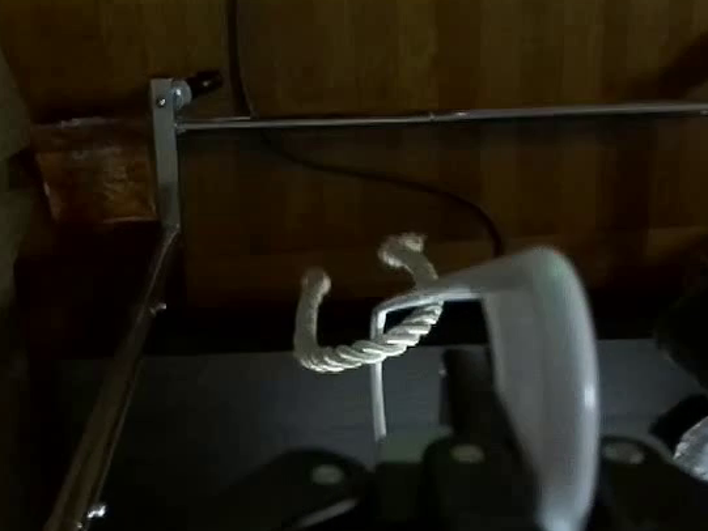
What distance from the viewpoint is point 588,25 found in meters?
1.22

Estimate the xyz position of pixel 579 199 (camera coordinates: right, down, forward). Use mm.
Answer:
(295, -86, 1286)

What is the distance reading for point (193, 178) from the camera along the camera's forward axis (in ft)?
4.06

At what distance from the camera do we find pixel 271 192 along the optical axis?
125.0cm

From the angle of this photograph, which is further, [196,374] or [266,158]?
[266,158]

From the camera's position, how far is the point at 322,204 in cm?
126.1

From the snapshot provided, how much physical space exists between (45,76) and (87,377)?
0.51 metres

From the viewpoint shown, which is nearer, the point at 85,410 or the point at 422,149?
the point at 85,410

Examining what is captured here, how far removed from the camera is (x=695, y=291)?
0.80 metres

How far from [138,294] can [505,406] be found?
2.615 feet

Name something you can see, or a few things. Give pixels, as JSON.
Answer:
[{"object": "looped rope", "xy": [367, 355]}]

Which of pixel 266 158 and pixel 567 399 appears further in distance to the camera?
pixel 266 158

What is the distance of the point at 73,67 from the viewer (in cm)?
118.7

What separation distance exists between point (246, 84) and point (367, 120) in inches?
6.35

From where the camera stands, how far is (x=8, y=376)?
107.0 centimetres

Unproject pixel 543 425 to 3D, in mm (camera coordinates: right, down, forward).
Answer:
(26, 22, 133)

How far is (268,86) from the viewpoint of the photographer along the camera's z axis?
1213mm

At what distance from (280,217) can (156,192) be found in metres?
0.19
